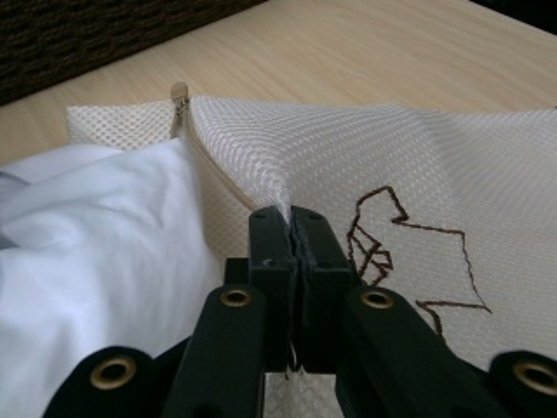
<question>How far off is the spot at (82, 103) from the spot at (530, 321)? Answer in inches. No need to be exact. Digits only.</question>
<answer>14</answer>
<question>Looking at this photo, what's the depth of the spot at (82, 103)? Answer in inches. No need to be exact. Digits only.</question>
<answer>12</answer>
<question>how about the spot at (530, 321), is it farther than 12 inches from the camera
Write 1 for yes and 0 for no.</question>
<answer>0</answer>
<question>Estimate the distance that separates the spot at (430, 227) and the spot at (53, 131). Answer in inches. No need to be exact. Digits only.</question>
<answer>11</answer>
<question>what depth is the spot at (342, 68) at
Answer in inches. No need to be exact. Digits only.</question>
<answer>13</answer>
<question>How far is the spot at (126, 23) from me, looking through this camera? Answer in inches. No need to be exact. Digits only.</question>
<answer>13</answer>
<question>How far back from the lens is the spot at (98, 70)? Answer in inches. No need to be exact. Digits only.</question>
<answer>13</answer>
